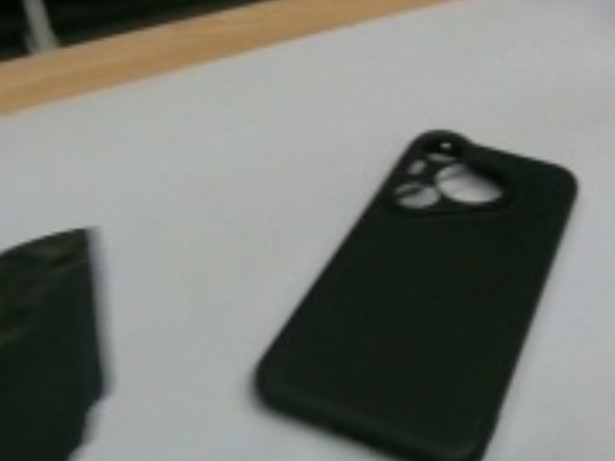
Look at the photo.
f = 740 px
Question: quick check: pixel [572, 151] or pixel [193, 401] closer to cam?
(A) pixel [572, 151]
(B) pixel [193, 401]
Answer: B

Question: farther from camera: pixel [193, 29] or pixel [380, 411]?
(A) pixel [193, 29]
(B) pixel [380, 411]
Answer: A

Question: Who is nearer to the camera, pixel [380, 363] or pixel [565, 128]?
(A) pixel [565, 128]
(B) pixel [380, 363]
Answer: B

